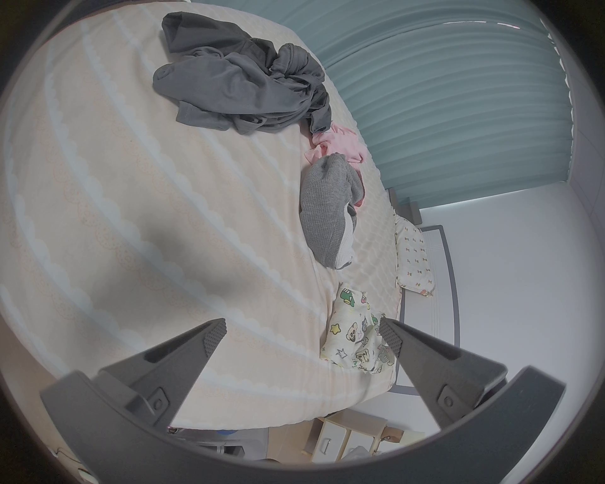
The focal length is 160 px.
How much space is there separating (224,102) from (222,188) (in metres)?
0.116

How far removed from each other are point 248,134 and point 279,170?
8.2cm

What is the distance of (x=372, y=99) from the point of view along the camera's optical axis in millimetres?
948

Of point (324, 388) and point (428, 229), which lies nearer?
point (324, 388)

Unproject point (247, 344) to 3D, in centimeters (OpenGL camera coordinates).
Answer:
(-6.9, -13.0, -18.1)

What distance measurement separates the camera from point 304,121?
1.181ft

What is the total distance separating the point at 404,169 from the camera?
1341 mm

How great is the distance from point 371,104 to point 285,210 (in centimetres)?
137.2

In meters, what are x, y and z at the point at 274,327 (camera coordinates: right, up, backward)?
(-0.039, -0.124, -0.219)

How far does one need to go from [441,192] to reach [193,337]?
2103 millimetres

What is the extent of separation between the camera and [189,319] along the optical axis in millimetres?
137

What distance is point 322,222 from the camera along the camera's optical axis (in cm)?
27.3

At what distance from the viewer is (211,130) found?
0.597ft

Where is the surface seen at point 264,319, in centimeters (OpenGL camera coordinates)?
(-5.1, -10.6, -20.9)

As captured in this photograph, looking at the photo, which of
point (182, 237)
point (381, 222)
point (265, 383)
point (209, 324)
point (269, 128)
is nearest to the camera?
point (209, 324)

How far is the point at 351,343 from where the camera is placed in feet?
0.946

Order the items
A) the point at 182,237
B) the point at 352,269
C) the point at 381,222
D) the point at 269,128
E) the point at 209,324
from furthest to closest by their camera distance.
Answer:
1. the point at 381,222
2. the point at 352,269
3. the point at 269,128
4. the point at 182,237
5. the point at 209,324

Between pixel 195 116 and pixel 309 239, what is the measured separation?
10.10 inches

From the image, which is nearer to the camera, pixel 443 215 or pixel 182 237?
pixel 182 237

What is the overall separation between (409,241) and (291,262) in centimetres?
130.5

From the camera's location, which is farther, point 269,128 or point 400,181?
point 400,181

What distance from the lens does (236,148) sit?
0.213 metres

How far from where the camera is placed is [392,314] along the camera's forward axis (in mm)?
849
